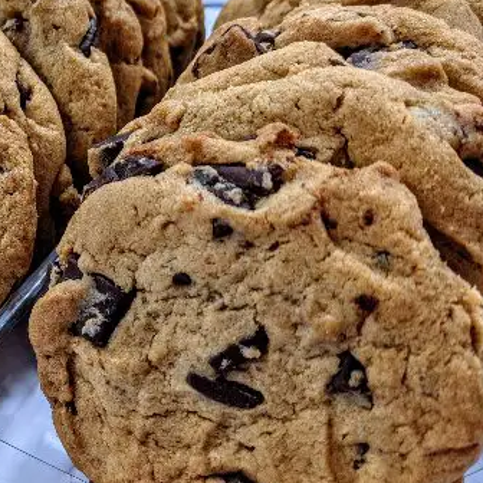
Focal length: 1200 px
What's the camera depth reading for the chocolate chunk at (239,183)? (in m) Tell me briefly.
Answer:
Somewhere near 0.214 m.
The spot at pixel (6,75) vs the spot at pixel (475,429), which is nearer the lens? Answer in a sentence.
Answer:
It's the spot at pixel (475,429).
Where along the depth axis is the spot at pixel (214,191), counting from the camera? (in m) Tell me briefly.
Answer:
Estimated at 0.216 m.
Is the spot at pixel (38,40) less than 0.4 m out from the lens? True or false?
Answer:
True
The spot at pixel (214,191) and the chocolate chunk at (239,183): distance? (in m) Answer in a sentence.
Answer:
It's about 0.005 m.
